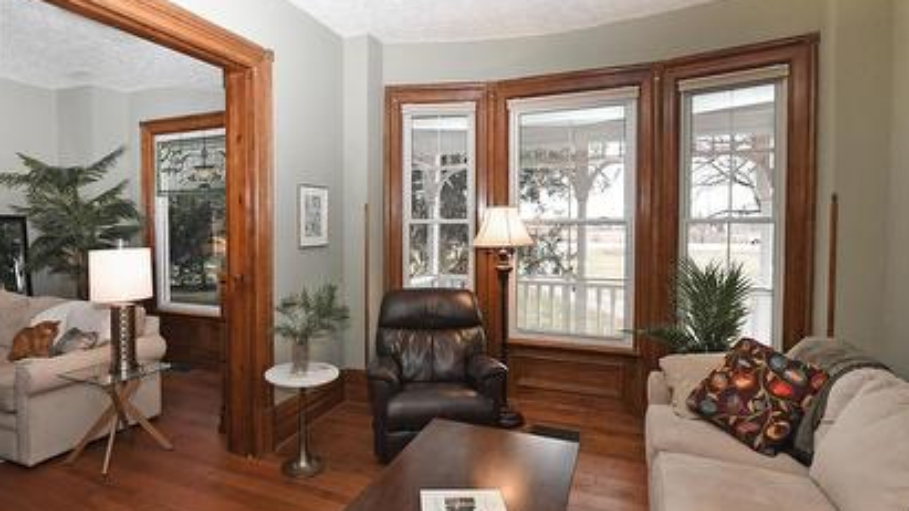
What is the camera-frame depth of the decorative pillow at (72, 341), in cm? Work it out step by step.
Edge pixels: (53, 347), (97, 338)
True span across the line of sight: about 30.1 cm
Span in the image = sqrt((97 - 53)^2 + (347 - 338)^2) = 45 px
Focal length: about 530 px
Depth = focal length * true span / span in the image = 530 * 30.1 / 45 = 354.5 cm
